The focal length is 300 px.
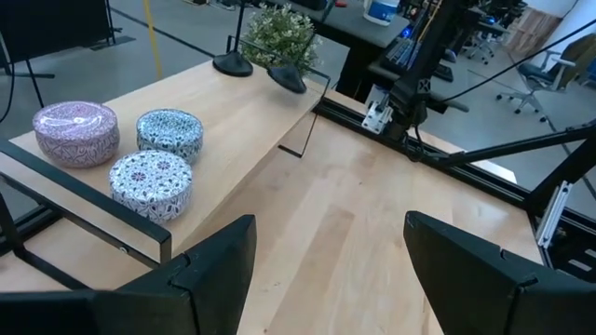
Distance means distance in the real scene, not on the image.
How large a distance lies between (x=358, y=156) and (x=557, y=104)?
517.2 cm

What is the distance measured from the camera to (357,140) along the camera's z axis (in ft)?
2.44

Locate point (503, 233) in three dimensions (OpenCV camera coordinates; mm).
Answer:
(425, 130, 626)

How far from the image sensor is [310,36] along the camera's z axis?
2.136 ft

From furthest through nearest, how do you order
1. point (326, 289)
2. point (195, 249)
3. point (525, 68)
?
point (525, 68) → point (326, 289) → point (195, 249)

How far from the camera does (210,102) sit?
1.370 ft

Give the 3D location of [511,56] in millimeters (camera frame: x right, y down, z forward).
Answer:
(3561, -1934, 5026)

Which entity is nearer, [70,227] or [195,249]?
[195,249]

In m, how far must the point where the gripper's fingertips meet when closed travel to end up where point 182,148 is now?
0.22

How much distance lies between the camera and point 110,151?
10.97 inches

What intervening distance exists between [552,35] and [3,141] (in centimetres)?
625.9

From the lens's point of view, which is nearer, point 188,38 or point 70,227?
point 70,227

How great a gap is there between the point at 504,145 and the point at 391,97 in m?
0.27

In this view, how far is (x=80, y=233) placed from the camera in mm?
382

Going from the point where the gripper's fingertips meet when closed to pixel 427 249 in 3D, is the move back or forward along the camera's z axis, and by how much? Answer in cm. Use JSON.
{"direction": "back", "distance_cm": 2.0}

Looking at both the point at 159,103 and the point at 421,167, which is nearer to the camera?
the point at 159,103

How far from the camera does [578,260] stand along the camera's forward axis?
2.364ft

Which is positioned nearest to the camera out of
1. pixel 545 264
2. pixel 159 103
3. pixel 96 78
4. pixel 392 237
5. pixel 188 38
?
pixel 159 103

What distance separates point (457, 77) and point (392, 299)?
3.525ft

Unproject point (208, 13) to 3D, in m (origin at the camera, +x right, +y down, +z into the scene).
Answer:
(-1.210, -2.063, 3.920)

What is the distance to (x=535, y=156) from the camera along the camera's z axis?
10.225 ft

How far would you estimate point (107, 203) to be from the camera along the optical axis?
21.7 cm

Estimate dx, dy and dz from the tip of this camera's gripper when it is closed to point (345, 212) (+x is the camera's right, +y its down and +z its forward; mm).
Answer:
(70, 56, 434)

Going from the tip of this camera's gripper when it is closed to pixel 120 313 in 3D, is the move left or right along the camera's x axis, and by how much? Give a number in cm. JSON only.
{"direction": "left", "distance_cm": 3.4}

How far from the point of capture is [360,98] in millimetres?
1126

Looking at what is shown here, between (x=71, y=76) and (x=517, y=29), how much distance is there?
6.05m

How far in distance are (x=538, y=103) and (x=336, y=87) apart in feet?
14.90
